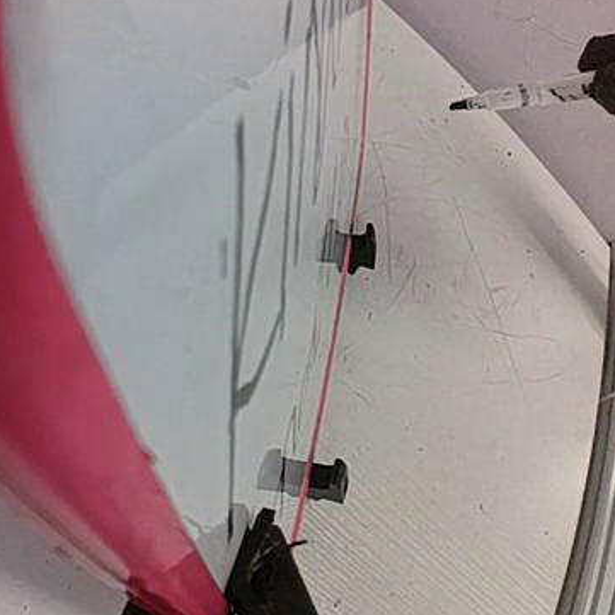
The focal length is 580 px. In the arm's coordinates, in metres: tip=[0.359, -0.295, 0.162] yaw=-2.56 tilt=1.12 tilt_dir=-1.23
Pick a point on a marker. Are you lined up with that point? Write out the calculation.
Marker: pixel (574, 87)
Spot straight below the gripper: (55, 574)
Error right in the image: about 0.122 m
Error up in the image: about 0.147 m
Image right, in the arm's axes = (cos(yaw), sin(yaw)) = (cos(-2.56), sin(-2.56)) = (-0.836, -0.549)
Image up, in the arm's axes = (-sin(yaw), cos(yaw)) = (0.549, -0.836)
Move = error right * image right + error up * image up = 0.122 * (-0.836, -0.549) + 0.147 * (0.549, -0.836) = (-0.021, -0.190) m
Goal = tip + move = (0.359, -0.295) + (-0.021, -0.190) = (0.338, -0.485) m
Distance to move = sqrt((-0.021)^2 + (-0.190)^2) = 0.191 m
Lined up (within 0.02 m)? 0.191 >= 0.02, so no
